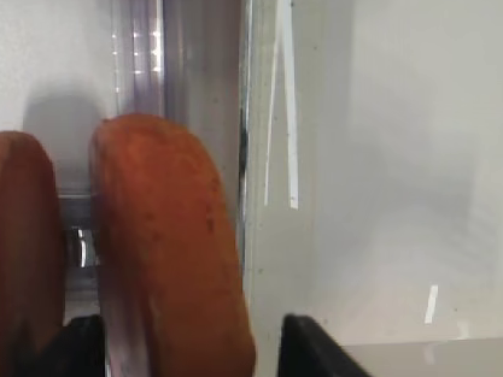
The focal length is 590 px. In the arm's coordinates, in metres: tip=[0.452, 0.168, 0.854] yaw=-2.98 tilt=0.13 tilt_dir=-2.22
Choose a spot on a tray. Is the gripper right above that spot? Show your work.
Tray: pixel (356, 230)
Going straight down, the gripper lands at: (193, 339)
Gap right in the image ≈ 0.064 m
Gap up in the image ≈ -0.004 m
Image right, in the arm's axes = (cos(yaw), sin(yaw)) = (cos(-2.98), sin(-2.98)) = (-0.987, -0.161)
Image up, in the arm's axes = (-sin(yaw), cos(yaw)) = (0.161, -0.987)
Move = gap right × image right + gap up × image up = 0.064 × (-0.987, -0.161) + (-0.004) × (0.161, -0.987) = (-0.064, -0.006) m
New position = tip + move = (0.452, 0.168) + (-0.064, -0.006) = (0.388, 0.162) m
Distance to move = √((-0.064)² + (-0.006)²) = 0.064 m
Lined up (within 0.02 m)? 0.064 ≥ 0.02, so no
